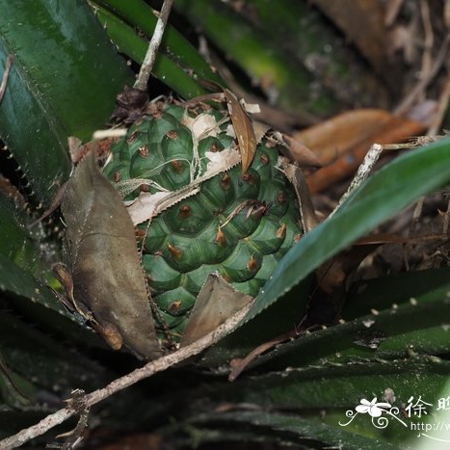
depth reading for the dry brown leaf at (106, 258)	47.5 cm
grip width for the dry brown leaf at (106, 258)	2.9 cm
